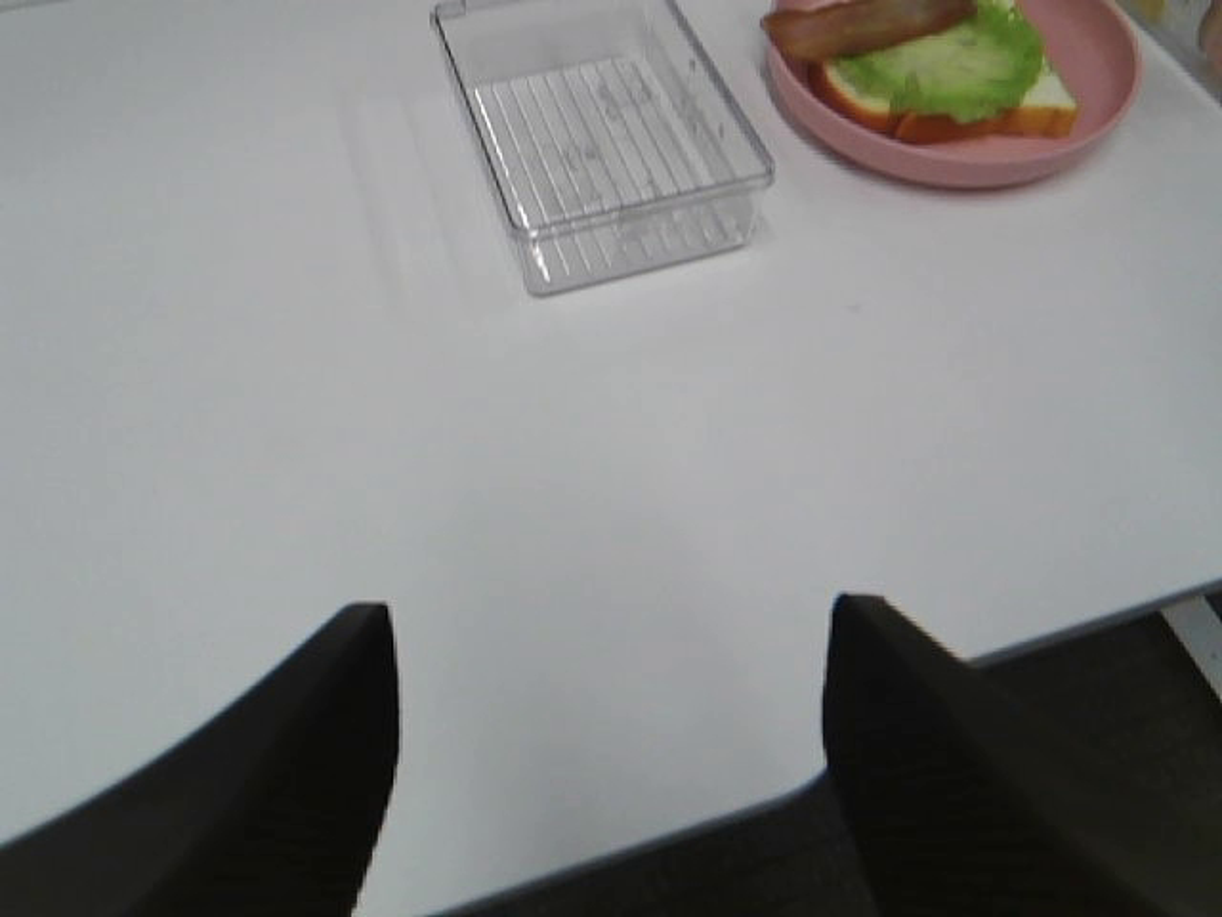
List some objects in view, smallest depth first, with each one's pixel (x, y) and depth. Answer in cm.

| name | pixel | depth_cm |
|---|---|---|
| bread slice | [1047, 109] | 52.1 |
| green lettuce leaf | [980, 67] | 53.4 |
| clear plastic basket | [611, 146] | 54.0 |
| pink plate | [1093, 46] | 55.8 |

